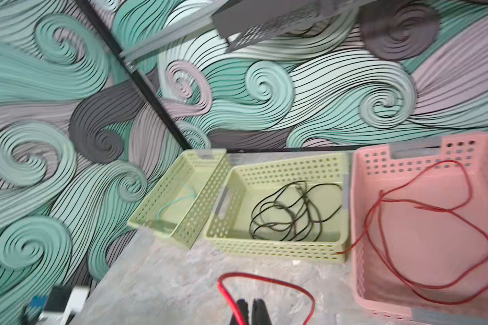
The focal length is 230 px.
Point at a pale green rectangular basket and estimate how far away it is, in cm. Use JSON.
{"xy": [252, 181], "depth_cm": 63.6}
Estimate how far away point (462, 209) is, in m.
0.411
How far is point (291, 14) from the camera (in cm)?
35.2
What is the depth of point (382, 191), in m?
0.494
